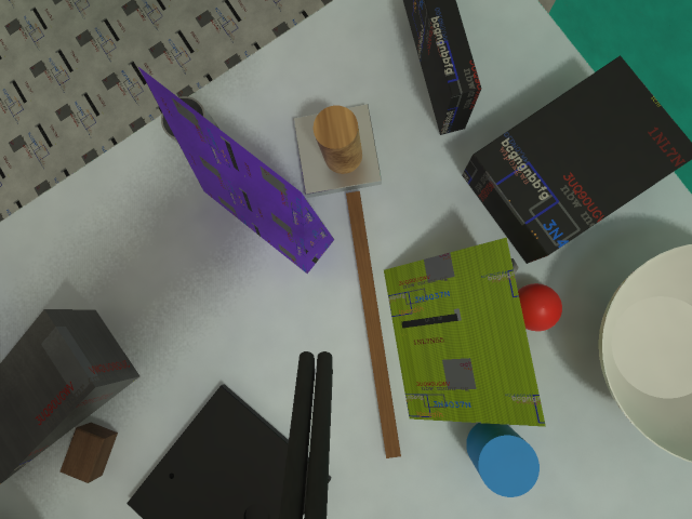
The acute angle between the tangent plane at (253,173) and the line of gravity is 13 degrees.
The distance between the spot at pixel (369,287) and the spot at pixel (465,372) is 4.4 inches.
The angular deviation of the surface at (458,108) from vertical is 0 degrees.
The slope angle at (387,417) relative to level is 0 degrees.
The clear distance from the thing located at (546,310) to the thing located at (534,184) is 0.7 inches.
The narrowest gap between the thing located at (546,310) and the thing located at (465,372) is 0.4 inches.
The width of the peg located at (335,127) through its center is 1.4 inches.
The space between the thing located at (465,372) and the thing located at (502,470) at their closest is 0.4 inches.
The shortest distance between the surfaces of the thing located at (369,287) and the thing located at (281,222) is 0.7 inches.
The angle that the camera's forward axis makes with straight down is 8 degrees.
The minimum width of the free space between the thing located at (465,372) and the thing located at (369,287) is 0.4 inches.
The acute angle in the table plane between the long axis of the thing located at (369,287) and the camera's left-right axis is 82 degrees.
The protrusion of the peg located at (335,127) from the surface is 2.7 inches.
